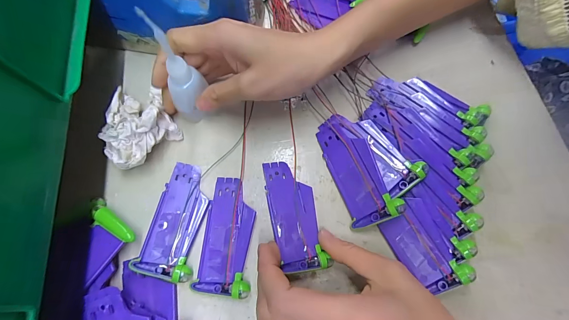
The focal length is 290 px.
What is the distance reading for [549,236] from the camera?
225 mm

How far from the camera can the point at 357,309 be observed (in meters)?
0.155

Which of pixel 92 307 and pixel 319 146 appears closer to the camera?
pixel 92 307

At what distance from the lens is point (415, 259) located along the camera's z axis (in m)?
0.216

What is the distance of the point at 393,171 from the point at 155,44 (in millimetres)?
253

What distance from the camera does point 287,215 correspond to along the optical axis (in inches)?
9.03

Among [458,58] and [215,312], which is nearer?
[215,312]

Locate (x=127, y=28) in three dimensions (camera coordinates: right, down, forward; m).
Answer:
(-0.148, -0.125, 0.273)

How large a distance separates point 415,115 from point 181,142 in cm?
20.9

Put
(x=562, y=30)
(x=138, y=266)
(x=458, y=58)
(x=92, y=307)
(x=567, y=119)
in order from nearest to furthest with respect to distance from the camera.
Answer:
(x=92, y=307) → (x=138, y=266) → (x=562, y=30) → (x=458, y=58) → (x=567, y=119)

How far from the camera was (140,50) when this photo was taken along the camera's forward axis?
29.6 centimetres

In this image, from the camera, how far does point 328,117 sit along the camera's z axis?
0.263 metres

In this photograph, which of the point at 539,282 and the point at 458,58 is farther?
the point at 458,58

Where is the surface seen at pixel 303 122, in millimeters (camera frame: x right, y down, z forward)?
(17, -34, 267)

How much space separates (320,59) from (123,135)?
0.168 m

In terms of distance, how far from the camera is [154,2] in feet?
0.803

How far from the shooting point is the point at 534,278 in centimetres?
21.6

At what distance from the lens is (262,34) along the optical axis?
0.697 feet

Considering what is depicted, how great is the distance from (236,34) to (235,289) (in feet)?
0.602

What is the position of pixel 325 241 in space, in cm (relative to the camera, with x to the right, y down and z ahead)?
(3.1, 6.2, 21.7)

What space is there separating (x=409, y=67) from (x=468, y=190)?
13.5 centimetres

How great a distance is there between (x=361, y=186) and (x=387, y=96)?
92 millimetres

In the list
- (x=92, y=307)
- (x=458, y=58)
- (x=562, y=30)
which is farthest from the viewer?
(x=458, y=58)
